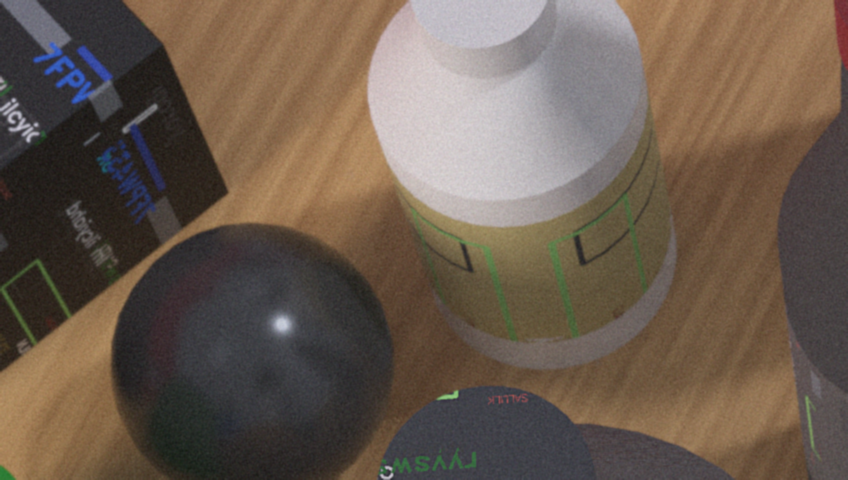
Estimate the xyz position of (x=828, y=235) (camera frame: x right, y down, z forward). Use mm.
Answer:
(77, -1, 626)

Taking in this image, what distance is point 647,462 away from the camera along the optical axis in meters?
0.505

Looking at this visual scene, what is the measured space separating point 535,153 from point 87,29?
12.1cm

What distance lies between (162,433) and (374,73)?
3.77 inches

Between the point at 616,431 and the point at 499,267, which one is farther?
the point at 499,267

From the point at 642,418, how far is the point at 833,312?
0.159m

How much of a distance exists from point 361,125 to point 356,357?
10.2cm

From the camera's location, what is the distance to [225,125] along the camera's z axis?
2.771 ft

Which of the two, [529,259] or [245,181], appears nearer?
[529,259]

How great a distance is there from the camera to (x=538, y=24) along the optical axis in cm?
69.8

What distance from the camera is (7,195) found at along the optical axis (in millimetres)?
769

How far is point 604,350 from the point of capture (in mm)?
796

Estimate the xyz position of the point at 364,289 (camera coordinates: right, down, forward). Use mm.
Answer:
(-14, 11, 764)

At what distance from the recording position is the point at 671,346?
0.797 metres

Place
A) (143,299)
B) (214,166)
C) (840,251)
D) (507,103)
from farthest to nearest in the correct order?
(214,166) > (143,299) > (507,103) > (840,251)

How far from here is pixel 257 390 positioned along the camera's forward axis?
74.2 centimetres

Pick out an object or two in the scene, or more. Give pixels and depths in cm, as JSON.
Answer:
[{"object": "ball", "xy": [252, 358], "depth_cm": 74.1}]

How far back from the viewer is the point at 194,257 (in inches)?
29.78
